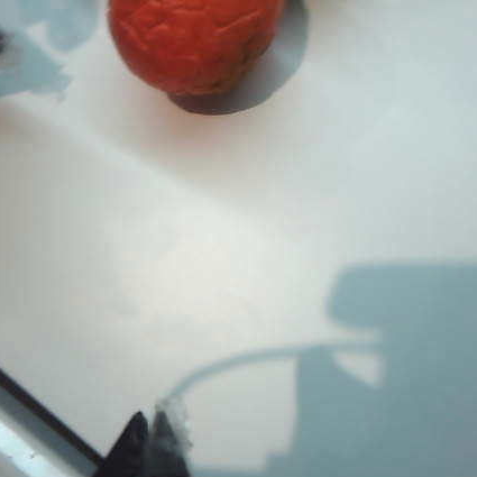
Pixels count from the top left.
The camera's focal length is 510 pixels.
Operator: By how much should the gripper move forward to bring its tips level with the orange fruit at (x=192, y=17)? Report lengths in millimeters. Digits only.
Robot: 142
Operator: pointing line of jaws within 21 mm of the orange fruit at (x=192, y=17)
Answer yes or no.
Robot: No.
